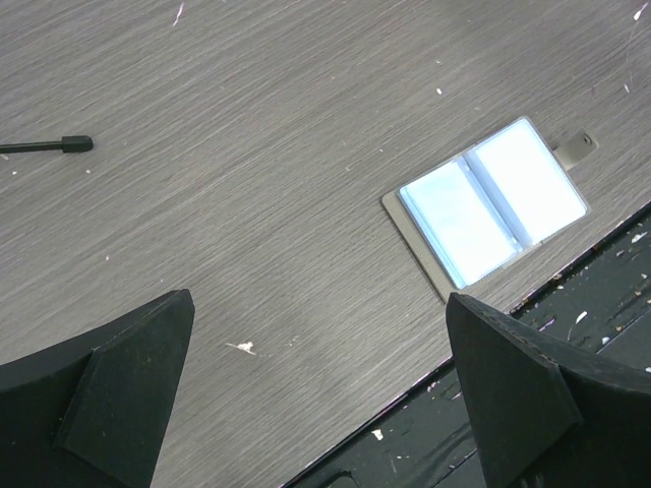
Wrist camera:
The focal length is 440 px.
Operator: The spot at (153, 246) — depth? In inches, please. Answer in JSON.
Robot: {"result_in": 13.5}
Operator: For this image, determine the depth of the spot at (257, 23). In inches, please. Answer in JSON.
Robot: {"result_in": 15.3}
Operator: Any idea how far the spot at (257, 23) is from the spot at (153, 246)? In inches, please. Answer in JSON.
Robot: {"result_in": 8.5}
